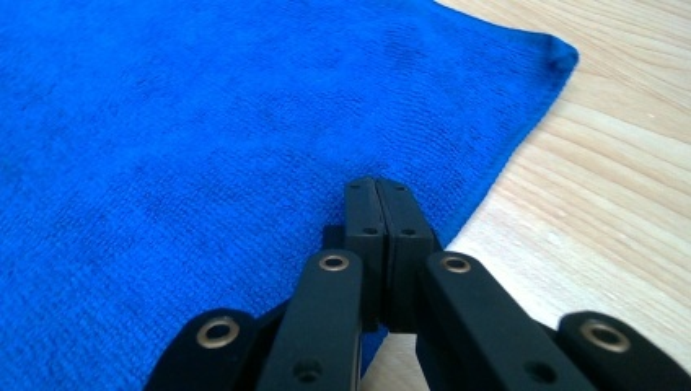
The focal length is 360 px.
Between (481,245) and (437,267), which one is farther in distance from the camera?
(481,245)

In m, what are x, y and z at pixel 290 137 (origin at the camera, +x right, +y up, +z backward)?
(-0.020, 0.021, -0.131)

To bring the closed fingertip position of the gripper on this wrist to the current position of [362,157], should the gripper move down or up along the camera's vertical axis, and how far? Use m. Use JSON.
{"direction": "up", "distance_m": 0.020}

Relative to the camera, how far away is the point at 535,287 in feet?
0.356

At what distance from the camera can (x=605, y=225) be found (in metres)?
0.120

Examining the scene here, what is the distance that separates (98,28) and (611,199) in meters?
0.221

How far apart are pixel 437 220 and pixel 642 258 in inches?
2.79

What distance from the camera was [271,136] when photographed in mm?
131

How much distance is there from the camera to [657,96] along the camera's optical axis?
14.9 cm

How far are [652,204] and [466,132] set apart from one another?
6.9 cm

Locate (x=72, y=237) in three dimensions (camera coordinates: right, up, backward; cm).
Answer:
(-8.8, -1.4, -11.4)

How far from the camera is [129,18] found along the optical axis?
15.9 cm

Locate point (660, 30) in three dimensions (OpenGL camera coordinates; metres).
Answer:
(0.153, 0.080, -0.171)

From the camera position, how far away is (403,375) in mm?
95

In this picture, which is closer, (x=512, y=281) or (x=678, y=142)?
(x=512, y=281)

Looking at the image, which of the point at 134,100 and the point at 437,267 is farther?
the point at 134,100

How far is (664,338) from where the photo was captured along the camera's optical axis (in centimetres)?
10.4

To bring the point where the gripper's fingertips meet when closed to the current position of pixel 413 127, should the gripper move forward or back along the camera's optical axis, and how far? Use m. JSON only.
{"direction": "forward", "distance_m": 0.021}

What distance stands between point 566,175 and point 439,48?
0.240 ft

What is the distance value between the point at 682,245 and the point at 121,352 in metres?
0.178

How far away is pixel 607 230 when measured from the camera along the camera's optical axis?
0.119 m

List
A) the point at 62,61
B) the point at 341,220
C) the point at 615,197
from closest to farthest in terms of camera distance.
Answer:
the point at 341,220, the point at 615,197, the point at 62,61

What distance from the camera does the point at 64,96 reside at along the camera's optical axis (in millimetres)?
140

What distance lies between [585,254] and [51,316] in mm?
165

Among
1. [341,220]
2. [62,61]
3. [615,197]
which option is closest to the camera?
[341,220]

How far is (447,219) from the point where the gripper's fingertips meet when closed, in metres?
0.026

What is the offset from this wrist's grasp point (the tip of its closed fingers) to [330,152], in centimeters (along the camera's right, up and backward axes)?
(-1.4, 2.2, -1.6)
